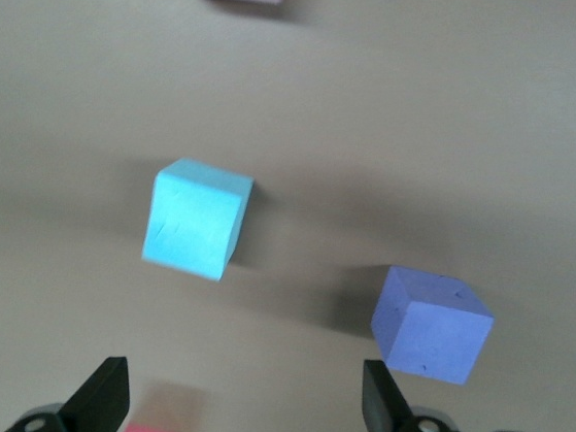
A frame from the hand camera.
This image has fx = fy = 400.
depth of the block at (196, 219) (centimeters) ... 27.2
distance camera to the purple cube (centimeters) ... 28.2
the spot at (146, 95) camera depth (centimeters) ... 31.0
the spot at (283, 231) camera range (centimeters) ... 33.7
